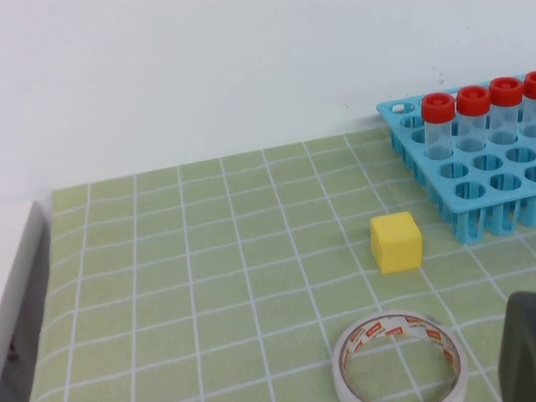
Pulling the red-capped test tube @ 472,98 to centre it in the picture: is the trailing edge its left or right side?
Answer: right
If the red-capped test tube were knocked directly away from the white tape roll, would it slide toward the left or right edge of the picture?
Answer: right
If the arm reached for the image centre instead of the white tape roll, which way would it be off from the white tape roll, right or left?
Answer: left
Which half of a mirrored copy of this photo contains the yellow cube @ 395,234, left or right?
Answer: left
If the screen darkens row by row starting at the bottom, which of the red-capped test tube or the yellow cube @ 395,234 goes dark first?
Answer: the yellow cube
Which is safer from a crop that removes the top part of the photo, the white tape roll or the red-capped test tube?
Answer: the white tape roll
